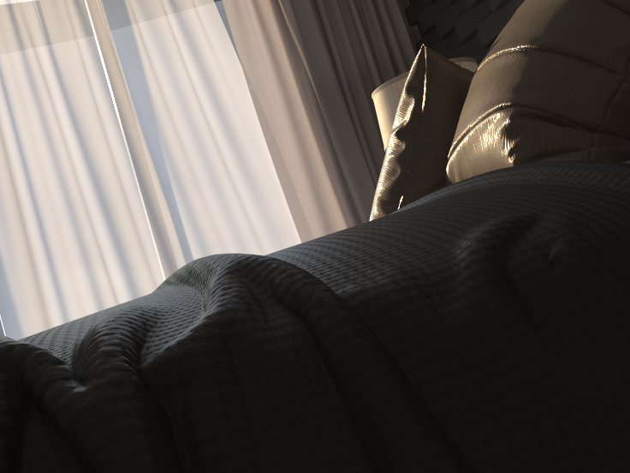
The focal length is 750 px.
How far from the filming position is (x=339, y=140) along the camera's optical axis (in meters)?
3.97

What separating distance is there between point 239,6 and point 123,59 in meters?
0.66

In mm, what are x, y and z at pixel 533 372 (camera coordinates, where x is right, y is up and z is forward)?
(108, -67, 370)

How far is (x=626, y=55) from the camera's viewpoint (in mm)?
1142

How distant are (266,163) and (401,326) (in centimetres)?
352

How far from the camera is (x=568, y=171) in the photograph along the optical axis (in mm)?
554

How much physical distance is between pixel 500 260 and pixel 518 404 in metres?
0.09

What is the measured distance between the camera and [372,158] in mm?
3974

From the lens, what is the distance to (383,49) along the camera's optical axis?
13.6 feet

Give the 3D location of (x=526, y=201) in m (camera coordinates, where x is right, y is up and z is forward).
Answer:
(0.15, 0.02, 0.52)

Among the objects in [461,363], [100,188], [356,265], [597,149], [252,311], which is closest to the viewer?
[461,363]

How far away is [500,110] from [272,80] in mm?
2851

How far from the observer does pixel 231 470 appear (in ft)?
1.11

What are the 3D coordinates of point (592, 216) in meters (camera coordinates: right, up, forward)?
(0.17, 0.01, 0.45)

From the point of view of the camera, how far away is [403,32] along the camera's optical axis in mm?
4187

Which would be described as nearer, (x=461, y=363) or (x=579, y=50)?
(x=461, y=363)

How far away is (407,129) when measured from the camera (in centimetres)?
161

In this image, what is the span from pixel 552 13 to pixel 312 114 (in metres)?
2.73

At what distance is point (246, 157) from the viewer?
3824mm

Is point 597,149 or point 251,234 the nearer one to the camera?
point 597,149

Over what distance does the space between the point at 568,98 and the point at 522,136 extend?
0.09 metres

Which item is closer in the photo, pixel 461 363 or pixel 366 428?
pixel 366 428

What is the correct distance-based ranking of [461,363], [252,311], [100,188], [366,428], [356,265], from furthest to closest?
[100,188] > [356,265] > [252,311] > [461,363] > [366,428]
